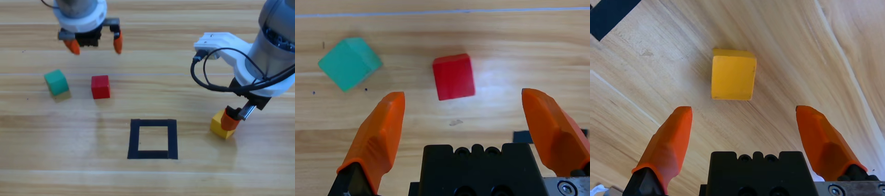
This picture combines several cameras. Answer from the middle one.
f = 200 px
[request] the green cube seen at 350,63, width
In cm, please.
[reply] 5.4 cm
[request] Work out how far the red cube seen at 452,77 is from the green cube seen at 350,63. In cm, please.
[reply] 10.5 cm
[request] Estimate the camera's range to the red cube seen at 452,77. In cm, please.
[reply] 21.1 cm
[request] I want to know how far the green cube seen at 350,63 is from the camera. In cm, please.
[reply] 20.5 cm
